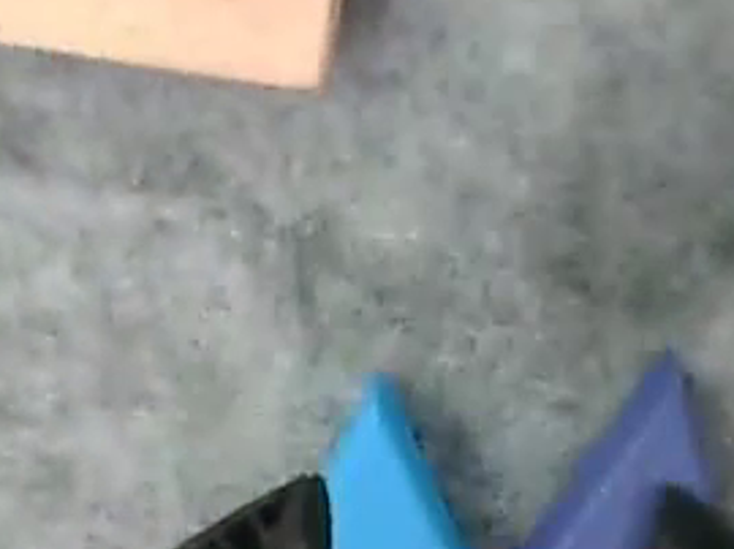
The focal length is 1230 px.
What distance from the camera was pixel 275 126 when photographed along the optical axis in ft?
0.485

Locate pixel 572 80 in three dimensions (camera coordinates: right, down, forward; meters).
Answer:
(0.024, -0.022, 0.143)

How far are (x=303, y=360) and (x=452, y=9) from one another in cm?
5.0

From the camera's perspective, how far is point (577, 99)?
144 millimetres

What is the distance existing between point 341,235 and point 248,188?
0.042ft

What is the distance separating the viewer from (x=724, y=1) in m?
0.138

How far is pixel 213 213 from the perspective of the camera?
0.502 feet

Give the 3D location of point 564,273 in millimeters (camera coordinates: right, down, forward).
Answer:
(25, 0, 153)

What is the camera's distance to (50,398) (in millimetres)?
167

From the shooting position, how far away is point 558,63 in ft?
0.466

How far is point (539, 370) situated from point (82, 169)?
0.063 metres

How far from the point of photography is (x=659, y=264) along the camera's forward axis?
6.00 inches

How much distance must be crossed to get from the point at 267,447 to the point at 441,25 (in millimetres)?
62

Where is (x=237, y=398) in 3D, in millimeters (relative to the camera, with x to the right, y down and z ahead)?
(-17, 17, 164)

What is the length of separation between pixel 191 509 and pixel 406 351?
0.040 meters

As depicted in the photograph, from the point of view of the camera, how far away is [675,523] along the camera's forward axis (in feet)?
0.409

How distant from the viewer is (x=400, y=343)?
15.9 cm

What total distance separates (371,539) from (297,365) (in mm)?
25
